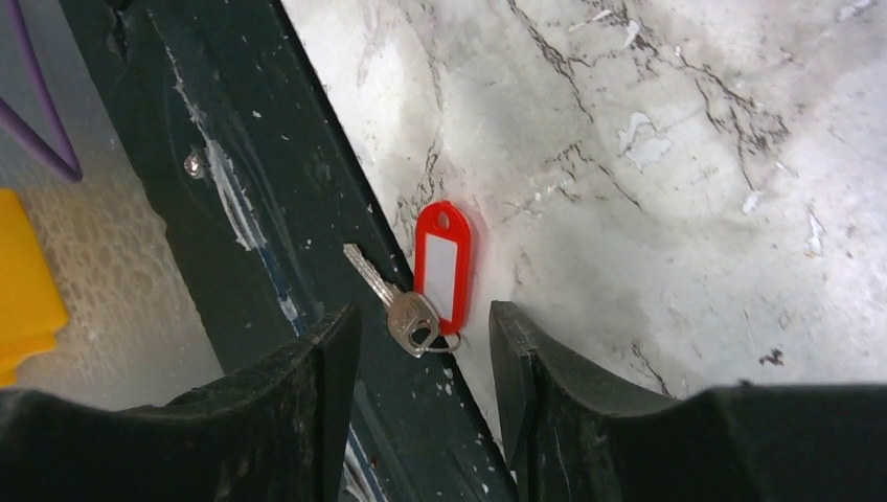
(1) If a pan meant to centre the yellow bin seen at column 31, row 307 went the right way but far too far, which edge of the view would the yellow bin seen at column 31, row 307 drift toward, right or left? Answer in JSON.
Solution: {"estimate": "right"}
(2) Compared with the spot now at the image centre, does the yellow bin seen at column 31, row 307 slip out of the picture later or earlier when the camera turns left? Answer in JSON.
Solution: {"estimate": "later"}
